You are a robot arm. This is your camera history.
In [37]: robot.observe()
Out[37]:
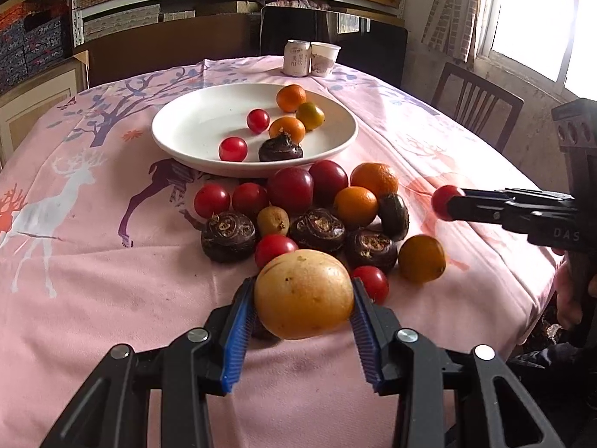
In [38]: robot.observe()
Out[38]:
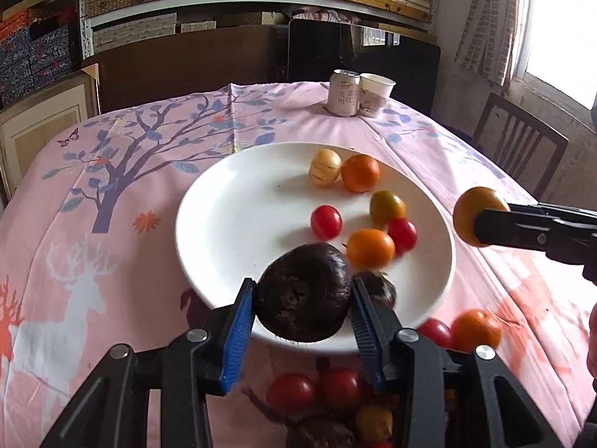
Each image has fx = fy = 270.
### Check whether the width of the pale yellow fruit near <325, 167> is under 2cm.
No

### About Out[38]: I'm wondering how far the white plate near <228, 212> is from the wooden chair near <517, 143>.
98.0cm

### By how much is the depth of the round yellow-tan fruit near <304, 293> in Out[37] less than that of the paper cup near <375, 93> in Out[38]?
38.7cm

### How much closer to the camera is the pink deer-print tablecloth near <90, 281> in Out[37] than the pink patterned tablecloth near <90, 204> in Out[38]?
10.7cm

